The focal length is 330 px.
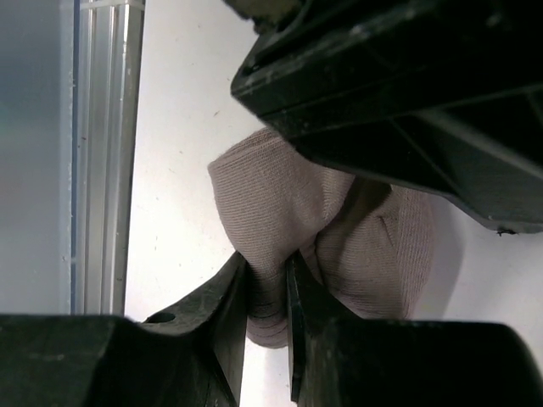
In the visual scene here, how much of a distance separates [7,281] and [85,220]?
247mm

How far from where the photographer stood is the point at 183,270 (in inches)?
8.85

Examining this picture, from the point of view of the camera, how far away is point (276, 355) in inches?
7.46

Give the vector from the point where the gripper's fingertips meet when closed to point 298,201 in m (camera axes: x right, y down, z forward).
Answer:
(0.012, -0.019, -0.039)

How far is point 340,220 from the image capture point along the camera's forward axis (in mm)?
132

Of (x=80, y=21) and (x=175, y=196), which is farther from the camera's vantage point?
(x=80, y=21)

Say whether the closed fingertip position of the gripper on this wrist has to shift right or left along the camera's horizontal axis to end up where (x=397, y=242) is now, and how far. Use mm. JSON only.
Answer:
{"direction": "right", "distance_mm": 48}

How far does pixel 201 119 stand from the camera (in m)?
0.194

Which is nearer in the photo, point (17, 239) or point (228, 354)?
point (228, 354)

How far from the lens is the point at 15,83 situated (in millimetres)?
319

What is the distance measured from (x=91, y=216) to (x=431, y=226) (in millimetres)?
263

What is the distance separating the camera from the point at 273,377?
0.193m

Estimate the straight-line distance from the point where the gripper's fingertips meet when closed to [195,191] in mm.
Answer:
77

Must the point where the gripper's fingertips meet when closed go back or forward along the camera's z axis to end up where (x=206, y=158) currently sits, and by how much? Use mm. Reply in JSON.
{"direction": "forward", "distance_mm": 47}

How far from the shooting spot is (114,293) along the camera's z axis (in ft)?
0.922

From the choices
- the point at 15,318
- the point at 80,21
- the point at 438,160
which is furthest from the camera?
the point at 80,21

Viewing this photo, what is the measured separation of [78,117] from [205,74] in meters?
0.139

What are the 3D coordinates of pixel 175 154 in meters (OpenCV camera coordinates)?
(-0.065, -0.030, 0.211)

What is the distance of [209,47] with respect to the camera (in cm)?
18.2

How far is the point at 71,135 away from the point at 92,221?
0.237 feet

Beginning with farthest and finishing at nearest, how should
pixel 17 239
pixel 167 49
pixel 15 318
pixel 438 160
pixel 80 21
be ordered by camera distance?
pixel 17 239 > pixel 80 21 > pixel 167 49 > pixel 438 160 > pixel 15 318

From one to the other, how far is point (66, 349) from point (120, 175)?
9.43 inches

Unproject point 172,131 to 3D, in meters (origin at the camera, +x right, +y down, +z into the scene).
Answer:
(-0.066, -0.044, 0.209)

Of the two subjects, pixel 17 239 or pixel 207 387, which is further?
pixel 17 239

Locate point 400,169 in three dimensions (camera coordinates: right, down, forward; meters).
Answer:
(0.025, -0.007, 0.069)

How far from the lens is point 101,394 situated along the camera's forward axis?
0.033 m

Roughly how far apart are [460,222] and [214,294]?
97 mm
